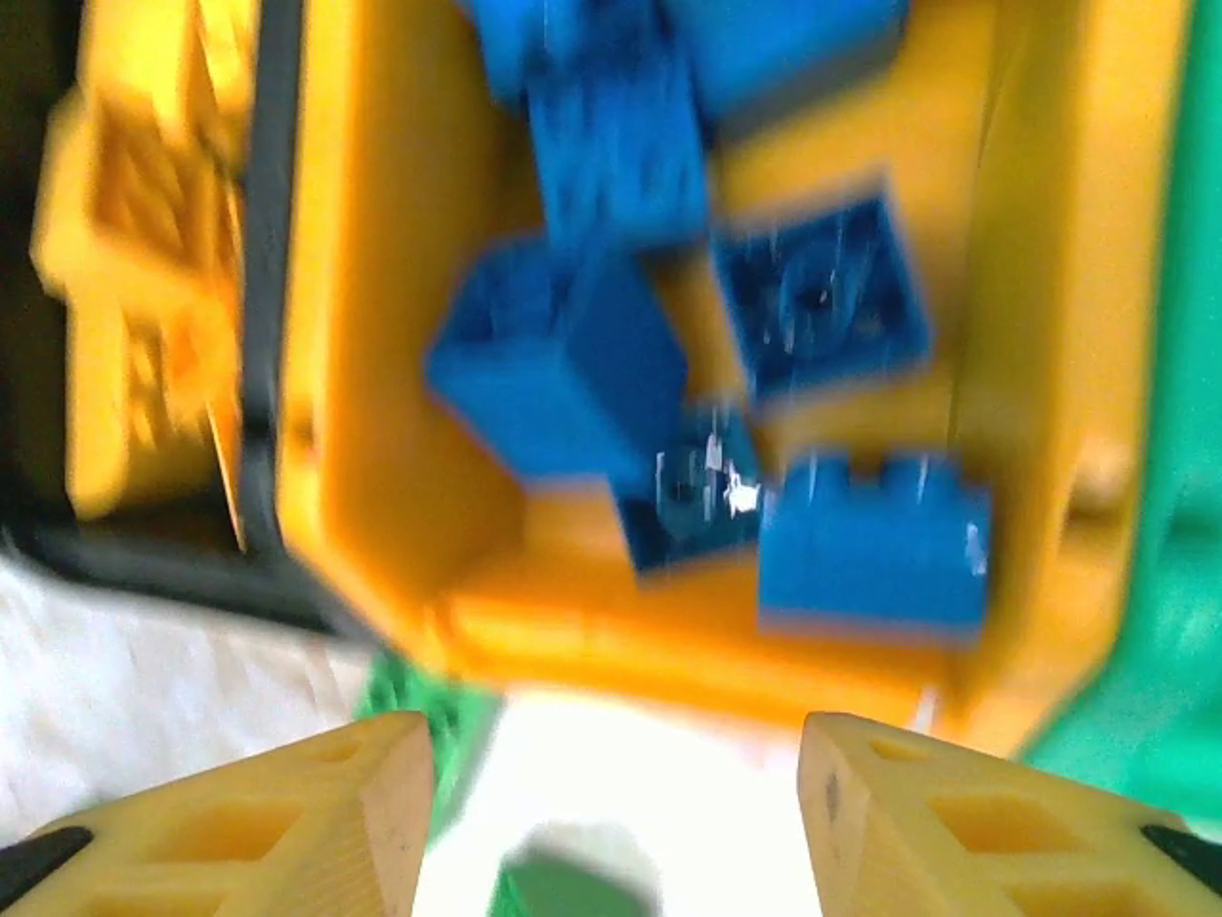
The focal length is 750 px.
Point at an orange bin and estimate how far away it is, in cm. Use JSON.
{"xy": [1016, 125], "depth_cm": 12.2}
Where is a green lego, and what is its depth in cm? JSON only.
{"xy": [461, 711], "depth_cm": 18.5}
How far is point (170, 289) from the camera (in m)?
0.180
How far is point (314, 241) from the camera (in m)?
0.119
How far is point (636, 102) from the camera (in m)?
0.137
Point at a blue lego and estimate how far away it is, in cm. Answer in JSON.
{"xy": [558, 362], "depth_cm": 12.3}
